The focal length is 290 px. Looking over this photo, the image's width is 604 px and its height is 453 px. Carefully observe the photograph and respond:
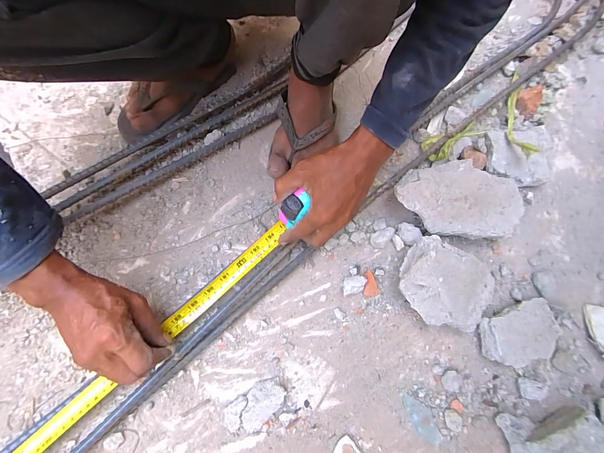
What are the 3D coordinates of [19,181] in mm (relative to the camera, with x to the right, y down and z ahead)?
(-289, -46, 296)

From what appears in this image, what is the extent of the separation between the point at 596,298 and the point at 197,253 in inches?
21.94

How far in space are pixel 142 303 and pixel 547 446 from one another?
45.9 cm

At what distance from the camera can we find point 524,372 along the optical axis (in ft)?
1.21

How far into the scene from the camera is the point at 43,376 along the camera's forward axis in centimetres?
35.3

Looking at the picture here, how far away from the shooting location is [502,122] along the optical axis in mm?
492

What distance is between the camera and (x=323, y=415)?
1.132ft

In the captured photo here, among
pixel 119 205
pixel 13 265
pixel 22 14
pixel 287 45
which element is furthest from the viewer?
pixel 287 45

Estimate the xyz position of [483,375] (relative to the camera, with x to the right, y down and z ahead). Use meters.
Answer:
(0.228, 0.188, 0.365)

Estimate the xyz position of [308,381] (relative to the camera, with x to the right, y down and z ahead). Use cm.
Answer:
(0.8, 19.1, 35.8)

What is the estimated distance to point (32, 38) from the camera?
0.23m

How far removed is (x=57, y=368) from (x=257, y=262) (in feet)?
0.91

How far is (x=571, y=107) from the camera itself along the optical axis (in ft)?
1.75

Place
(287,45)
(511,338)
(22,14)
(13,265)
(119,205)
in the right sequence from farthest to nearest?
1. (287,45)
2. (119,205)
3. (511,338)
4. (13,265)
5. (22,14)

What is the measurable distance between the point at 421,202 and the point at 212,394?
0.36m

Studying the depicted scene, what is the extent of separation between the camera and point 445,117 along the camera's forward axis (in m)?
0.50

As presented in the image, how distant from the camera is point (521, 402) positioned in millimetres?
353

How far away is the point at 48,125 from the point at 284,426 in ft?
1.92

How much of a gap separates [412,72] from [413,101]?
0.082 feet

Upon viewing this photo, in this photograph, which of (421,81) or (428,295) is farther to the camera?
(428,295)

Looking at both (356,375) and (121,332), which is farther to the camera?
(356,375)

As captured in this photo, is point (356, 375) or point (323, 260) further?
point (323, 260)

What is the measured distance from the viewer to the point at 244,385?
0.35 meters
